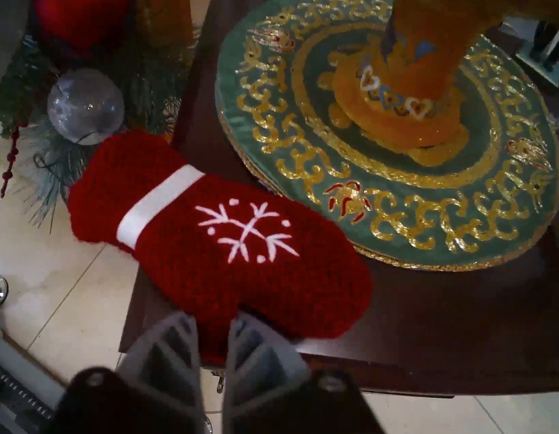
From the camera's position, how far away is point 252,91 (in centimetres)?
21.7

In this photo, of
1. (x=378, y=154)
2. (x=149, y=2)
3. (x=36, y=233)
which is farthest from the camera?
(x=36, y=233)

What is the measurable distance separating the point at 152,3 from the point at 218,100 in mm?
561

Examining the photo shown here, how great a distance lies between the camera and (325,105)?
223mm

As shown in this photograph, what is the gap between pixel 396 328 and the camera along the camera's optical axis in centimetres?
16.8

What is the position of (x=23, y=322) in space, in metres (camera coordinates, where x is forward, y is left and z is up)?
(0.719, 0.656, -0.277)

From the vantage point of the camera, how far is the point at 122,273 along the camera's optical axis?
32.18 inches

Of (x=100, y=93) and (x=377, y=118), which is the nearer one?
(x=377, y=118)

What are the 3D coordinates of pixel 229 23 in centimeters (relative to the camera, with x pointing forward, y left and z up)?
(25.7, 3.6, 15.6)

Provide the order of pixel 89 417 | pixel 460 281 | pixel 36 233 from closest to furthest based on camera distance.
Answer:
pixel 89 417, pixel 460 281, pixel 36 233

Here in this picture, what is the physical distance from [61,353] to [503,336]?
88.4 cm

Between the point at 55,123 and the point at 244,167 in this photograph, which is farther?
the point at 55,123

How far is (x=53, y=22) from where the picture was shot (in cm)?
18.2

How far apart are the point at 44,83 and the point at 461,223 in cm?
30.7

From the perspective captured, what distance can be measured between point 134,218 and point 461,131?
21.5cm

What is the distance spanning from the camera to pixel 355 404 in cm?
7.3

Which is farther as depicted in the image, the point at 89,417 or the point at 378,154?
the point at 378,154

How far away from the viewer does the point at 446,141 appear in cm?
22.2

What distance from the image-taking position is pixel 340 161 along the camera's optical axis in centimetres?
20.2

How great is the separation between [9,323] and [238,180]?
90.3 centimetres

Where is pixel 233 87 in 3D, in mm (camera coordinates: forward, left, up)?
(218, 28, 87)

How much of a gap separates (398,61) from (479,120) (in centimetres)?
8.7

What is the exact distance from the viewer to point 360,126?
0.22 meters
